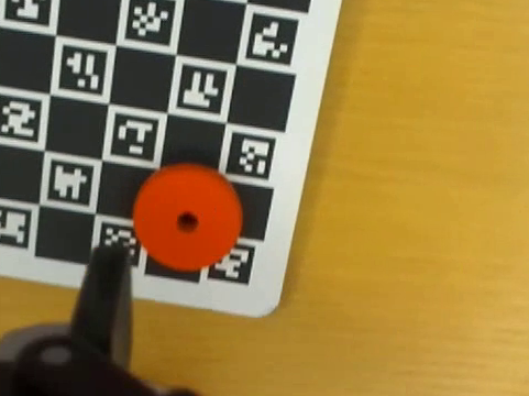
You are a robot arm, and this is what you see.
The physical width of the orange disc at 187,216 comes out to 3.7 cm.
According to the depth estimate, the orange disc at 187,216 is 27.8 cm from the camera.
